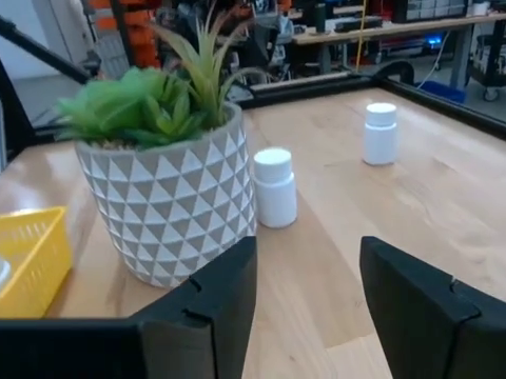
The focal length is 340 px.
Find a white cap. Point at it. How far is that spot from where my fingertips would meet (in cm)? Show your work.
Where the fingertips would meet: pixel (307, 249), depth ≈ 10.9 cm
White cap: pixel (382, 111), depth ≈ 41.8 cm
Ahead = object depth - fingertip depth = 41.8 - 10.9 = 30.9 cm
Right of the fingertips ≈ 12.2 cm
Down from the fingertips ≈ -11.7 cm
Distance = sqrt(ahead^2 + right^2 + down^2) = sqrt(30.9^2 + 12.2^2 + (-11.7)^2) = 35.2 cm
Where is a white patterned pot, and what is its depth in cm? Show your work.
Pixel: (173, 194)
Edges: (104, 219), (250, 182)
Span in pixels = sqrt((250 - 104)^2 + (219 - 182)^2) = 151 px
Real span ≈ 11.9 cm
Depth = focal length * real span / span in pixels = 340 * 11.9 / 151 = 26.8 cm
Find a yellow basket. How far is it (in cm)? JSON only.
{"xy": [25, 236], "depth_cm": 31.8}
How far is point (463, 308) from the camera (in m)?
0.061
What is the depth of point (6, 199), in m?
0.463
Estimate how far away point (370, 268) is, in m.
0.096
